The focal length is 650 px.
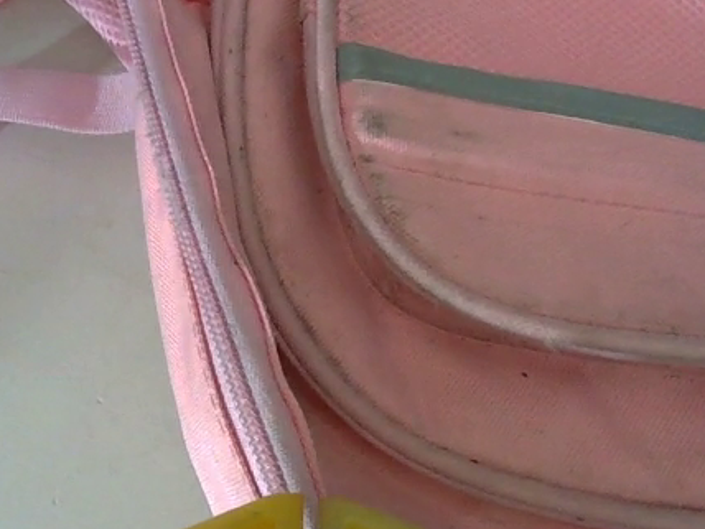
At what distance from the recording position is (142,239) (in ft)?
0.770

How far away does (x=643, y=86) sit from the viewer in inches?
8.18

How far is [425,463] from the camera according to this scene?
0.518 ft

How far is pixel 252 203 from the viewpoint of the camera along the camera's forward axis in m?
0.161

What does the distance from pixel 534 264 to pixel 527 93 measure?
0.056 m

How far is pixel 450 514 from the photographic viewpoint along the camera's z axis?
0.541ft

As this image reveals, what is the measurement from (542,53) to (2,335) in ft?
0.665

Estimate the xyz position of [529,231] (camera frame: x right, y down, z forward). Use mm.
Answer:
(46, -8, 174)

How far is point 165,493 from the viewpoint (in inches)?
8.34

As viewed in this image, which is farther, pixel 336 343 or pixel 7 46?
pixel 7 46

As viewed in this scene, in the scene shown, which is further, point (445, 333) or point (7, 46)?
point (7, 46)

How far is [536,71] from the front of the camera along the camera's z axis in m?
0.199

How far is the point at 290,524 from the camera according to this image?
0.079 meters

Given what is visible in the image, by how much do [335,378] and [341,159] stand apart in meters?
0.056

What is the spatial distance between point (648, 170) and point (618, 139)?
12 millimetres

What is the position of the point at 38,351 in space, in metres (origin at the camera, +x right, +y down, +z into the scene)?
(-0.111, 0.031, 0.220)

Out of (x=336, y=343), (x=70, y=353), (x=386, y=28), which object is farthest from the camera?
(x=70, y=353)

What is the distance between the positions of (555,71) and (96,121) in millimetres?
162

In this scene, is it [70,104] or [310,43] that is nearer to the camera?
[310,43]

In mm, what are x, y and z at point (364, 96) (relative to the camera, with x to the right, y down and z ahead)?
(3, -46, 181)

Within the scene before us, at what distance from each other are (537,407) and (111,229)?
0.159m

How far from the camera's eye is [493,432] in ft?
0.539

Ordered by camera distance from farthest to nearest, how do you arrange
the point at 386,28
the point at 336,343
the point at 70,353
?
the point at 70,353, the point at 386,28, the point at 336,343
